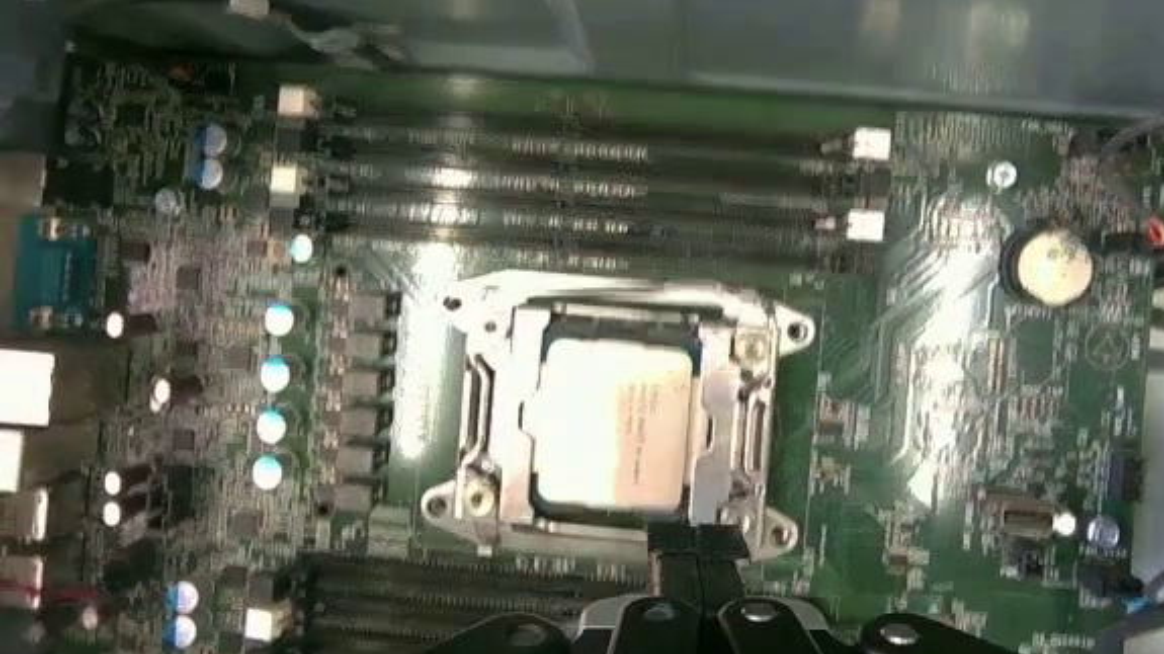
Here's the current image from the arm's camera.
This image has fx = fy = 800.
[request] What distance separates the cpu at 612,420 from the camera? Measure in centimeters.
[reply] 21.3 centimeters
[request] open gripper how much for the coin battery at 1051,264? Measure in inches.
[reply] 1.0 inches
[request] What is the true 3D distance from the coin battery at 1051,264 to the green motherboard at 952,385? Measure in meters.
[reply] 0.042 meters
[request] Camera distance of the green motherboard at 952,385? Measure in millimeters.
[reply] 219 millimeters
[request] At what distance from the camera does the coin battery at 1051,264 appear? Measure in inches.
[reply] 8.4 inches
